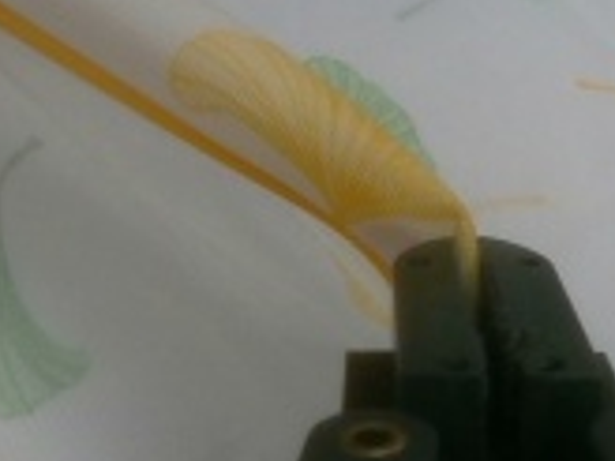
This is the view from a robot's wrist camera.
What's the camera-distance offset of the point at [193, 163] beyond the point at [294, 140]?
5.2 centimetres

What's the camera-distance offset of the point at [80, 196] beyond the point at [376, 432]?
11.2 centimetres

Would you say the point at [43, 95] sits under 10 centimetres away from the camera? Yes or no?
no

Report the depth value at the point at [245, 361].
17.4 centimetres

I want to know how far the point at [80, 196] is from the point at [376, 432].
12.7 centimetres

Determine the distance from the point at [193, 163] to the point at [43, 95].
3.6 centimetres

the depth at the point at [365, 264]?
18.1 centimetres

